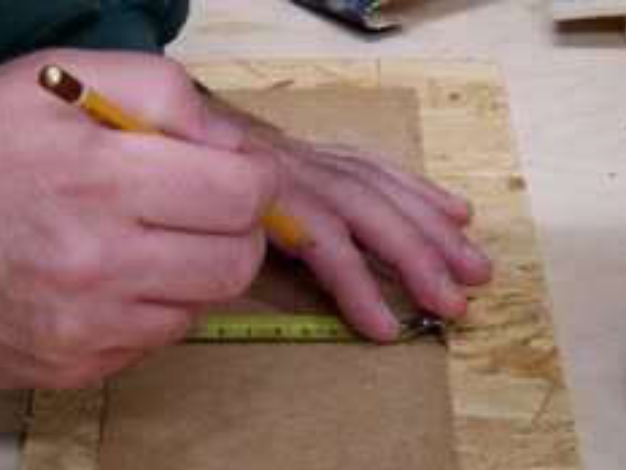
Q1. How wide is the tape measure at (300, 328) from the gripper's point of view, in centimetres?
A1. My estimate is 1.3 cm.

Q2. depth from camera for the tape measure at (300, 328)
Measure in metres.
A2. I'd say 1.294 m.

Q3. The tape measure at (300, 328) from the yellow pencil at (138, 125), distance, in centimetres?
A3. Roughly 20.7 cm.

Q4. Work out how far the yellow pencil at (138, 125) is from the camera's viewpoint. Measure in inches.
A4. Roughly 43.9 in from the viewpoint.

